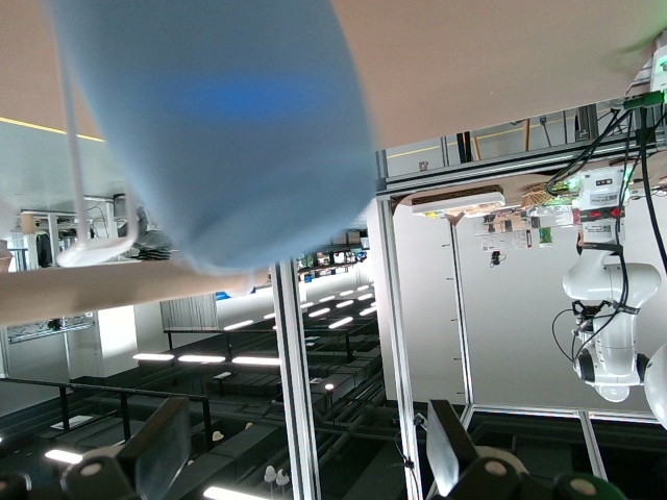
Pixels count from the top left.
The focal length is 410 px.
<question>Is point 487,163 nearer to the camera than the cup at 220,136, or the other way round? Reply in plain English.</question>
<answer>The cup at 220,136, it seems.</answer>
<question>how far is point 515,201 from point 154,114 in real life
Reply in plain English.</question>
<answer>Best guess: 67.1 inches.</answer>
<question>I'd like to know the distance between the cup at 220,136 and point 487,163. Reply in plain English.</question>
<answer>I get 43.6 inches.</answer>
<question>Let me know the depth of point 532,21. Reply in plain English.</question>
<answer>Close to 12.5 inches.</answer>
<question>What's the camera depth reading for point 515,201? Reply in plain English.</question>
<answer>Close to 63.7 inches.</answer>
<question>depth of point 565,185 relative to point 154,114, how much more
Reply in plain English.</question>
<answer>That's about 41.2 inches.</answer>
<question>What's the camera's distance to point 143,266? Reply in plain English.</question>
<answer>It's about 5.1 inches away.</answer>
